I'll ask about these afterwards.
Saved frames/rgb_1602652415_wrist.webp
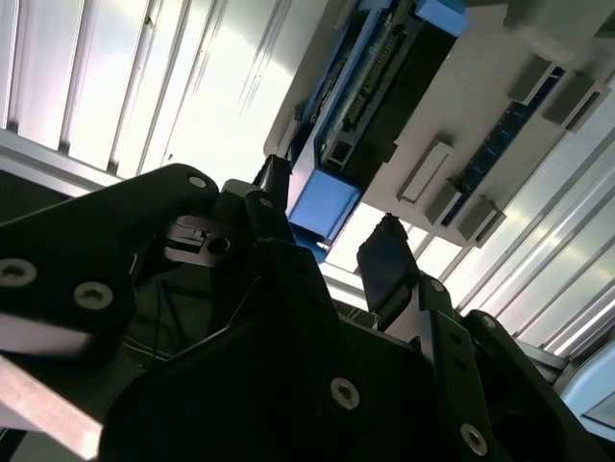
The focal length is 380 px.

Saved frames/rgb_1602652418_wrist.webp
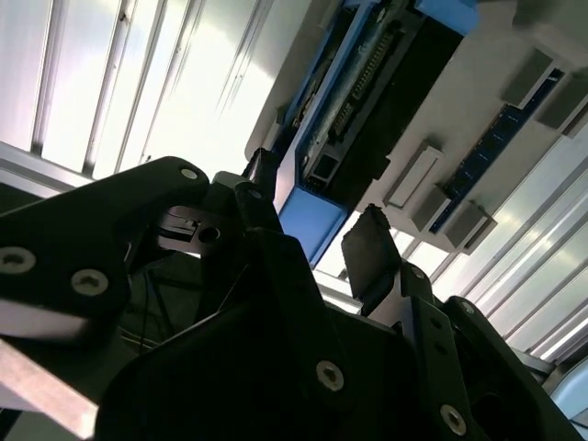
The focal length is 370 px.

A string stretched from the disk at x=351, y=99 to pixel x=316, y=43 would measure 0.151 m.
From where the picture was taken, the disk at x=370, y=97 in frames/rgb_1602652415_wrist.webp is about 0.143 m away.
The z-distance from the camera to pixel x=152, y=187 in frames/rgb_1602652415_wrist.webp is 0.093 m.
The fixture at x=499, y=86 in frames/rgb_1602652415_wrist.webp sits 0.281 m from the camera.
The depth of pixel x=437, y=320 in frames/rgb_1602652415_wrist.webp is 0.096 m.
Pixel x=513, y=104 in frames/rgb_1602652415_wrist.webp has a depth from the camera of 0.285 m.
